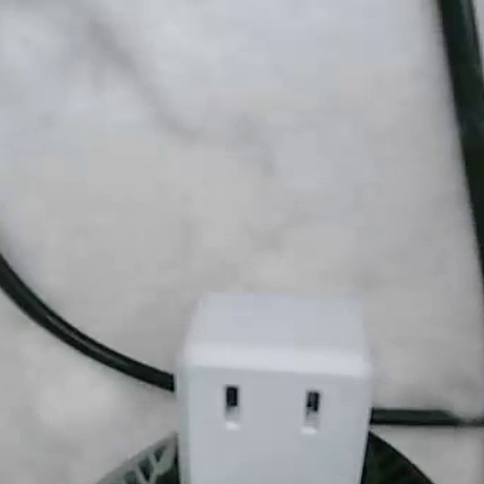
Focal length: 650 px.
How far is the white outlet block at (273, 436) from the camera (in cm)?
10.2
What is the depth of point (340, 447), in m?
0.098
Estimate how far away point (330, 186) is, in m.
0.106
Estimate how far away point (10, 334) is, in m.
0.119
